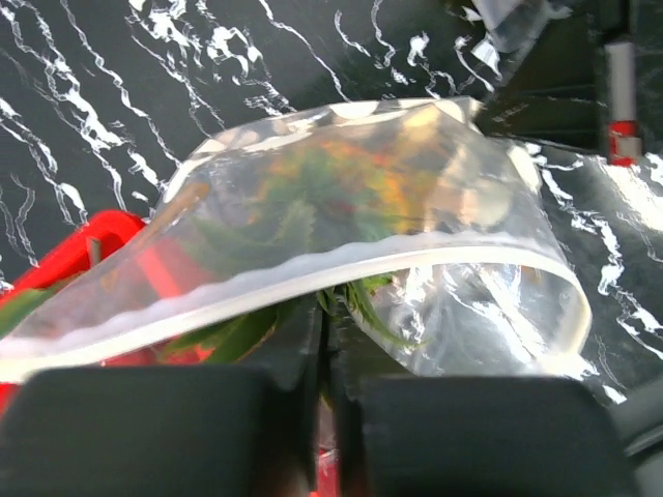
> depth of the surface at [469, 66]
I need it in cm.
28.6 cm.
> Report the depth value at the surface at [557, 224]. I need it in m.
0.281 m.
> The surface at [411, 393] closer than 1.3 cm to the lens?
No.
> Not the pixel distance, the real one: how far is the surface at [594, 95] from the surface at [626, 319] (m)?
0.185 m.
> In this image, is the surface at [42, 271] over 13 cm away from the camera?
Yes.
